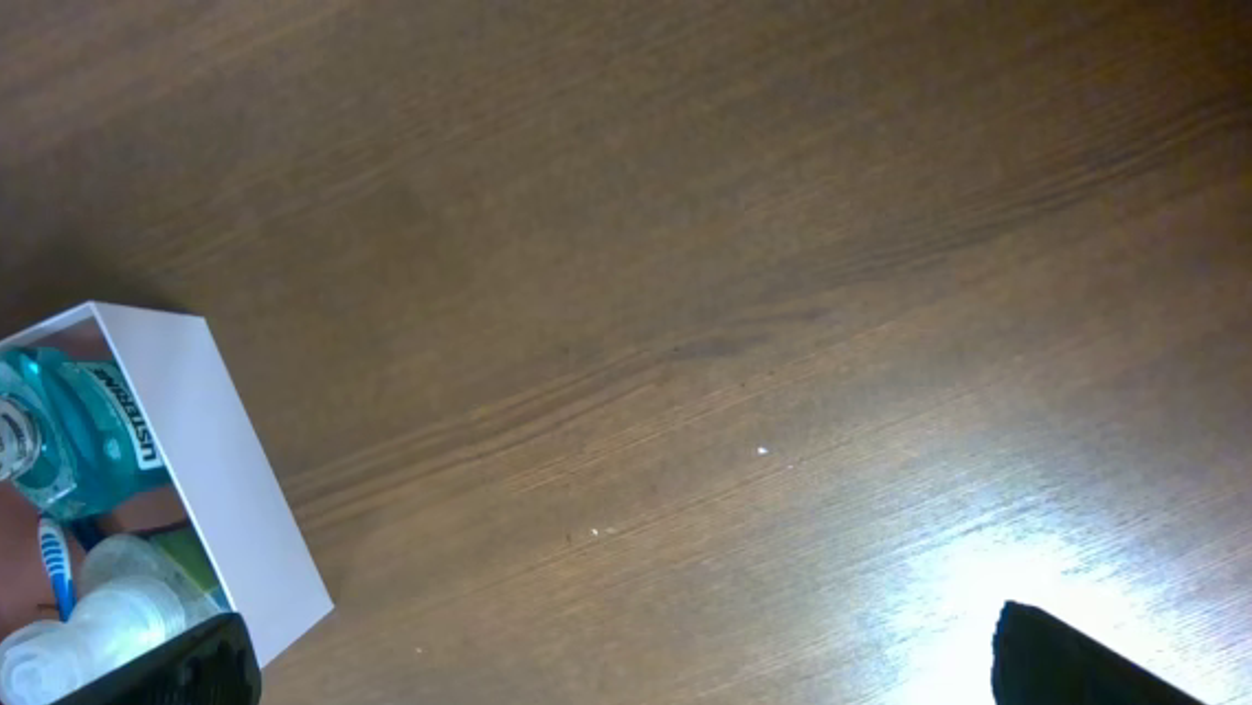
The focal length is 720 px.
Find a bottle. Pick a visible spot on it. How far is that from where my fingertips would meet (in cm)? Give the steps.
Where the fingertips would meet: pixel (595, 655), depth ~ 9.5 cm
Bottle: pixel (45, 429), depth ~ 28.5 cm
Forward = object depth - fingertip depth = 28.5 - 9.5 = 19.0 cm
Right of the fingertips ~ -22.3 cm
Down from the fingertips ~ -2.0 cm
Total distance = sqrt(forward**2 + right**2 + down**2) = sqrt(19.0**2 + (-22.3)**2 + (-2.0)**2) = 29.4 cm
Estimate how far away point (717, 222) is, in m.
0.415
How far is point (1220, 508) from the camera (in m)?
0.413
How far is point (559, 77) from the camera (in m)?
0.415
